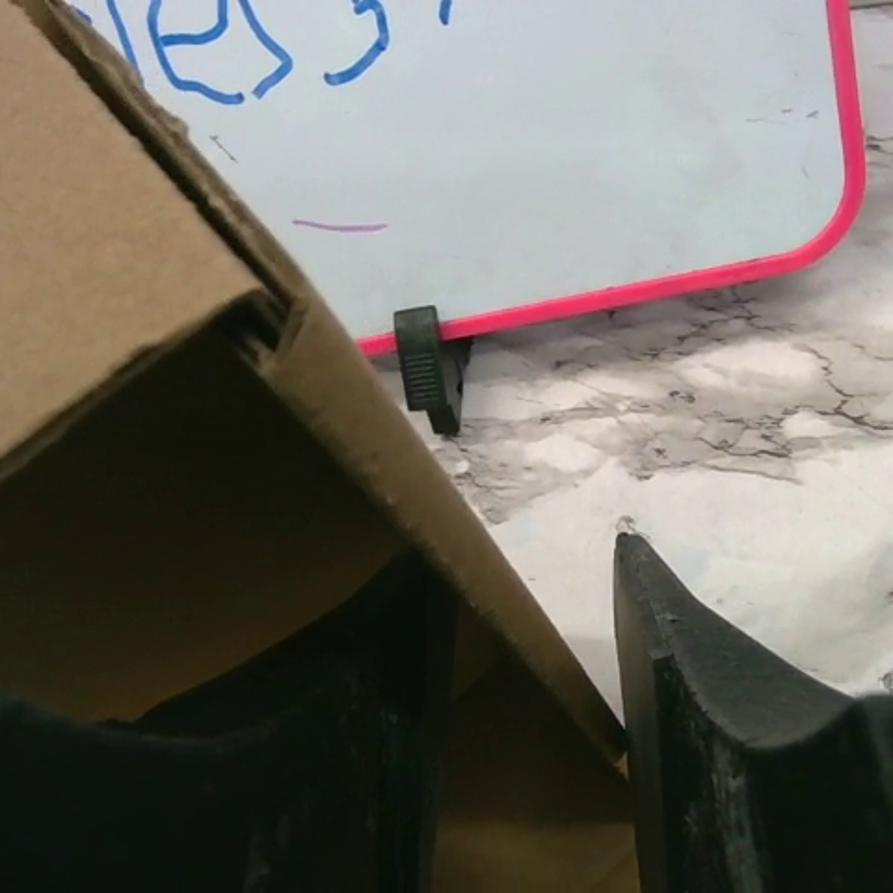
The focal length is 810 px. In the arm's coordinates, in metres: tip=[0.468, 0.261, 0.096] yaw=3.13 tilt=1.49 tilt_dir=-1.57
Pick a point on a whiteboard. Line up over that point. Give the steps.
Whiteboard: at (516, 162)
Spot straight below the gripper: (612, 689)
Gap right in the image ~ -0.010 m
Gap up in the image ~ 0.133 m
Image right, in the arm's axes = (cos(yaw), sin(yaw)) = (cos(3.13), sin(3.13)) = (-1.000, 0.012)
Image up, in the arm's axes = (-sin(yaw), cos(yaw)) = (-0.012, -1.000)
Move = gap right * image right + gap up * image up = -0.010 * (-1.000, 0.012) + 0.133 * (-0.012, -1.000) = (0.008, -0.133) m
Target = tip + move = (0.468, 0.261) + (0.008, -0.133) = (0.476, 0.128) m
Length of the move = sqrt(0.008**2 + (-0.133)**2) = 0.133 m
Lined up to begin with (within 0.02 m)? 0.133 >= 0.02, so no
